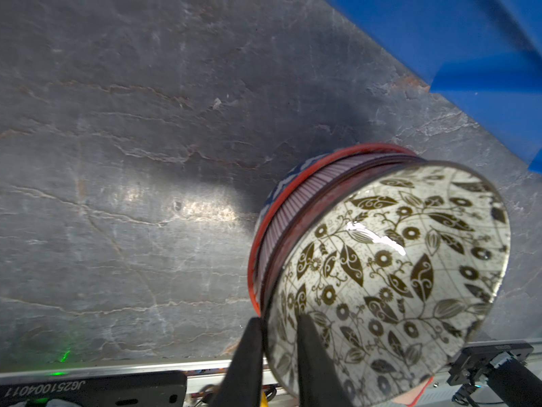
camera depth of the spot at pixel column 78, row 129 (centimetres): 12.0
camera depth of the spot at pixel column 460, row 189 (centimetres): 9.3
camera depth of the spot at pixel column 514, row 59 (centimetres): 9.3
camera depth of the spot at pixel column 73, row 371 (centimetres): 17.0
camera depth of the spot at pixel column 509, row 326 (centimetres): 36.2
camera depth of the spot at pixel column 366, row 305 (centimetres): 14.5
